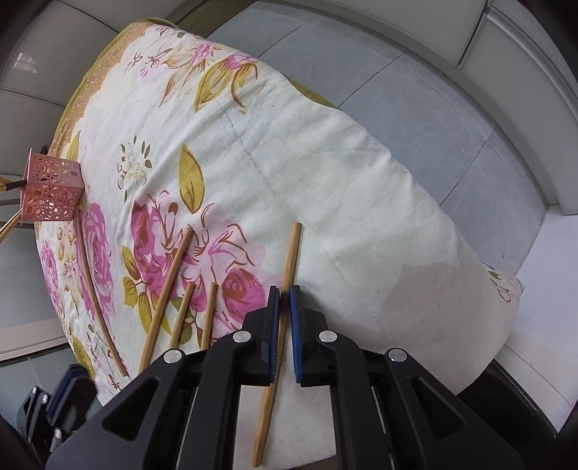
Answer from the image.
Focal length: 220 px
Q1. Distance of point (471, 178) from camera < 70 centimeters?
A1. yes

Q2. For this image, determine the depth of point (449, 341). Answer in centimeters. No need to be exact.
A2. about 10 centimeters

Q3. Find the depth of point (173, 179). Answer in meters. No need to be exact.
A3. about 0.15 meters

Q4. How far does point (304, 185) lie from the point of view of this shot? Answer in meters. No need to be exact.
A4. about 0.12 meters

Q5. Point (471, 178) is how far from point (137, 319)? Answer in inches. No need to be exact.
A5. about 24 inches

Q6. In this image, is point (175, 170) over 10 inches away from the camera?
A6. no

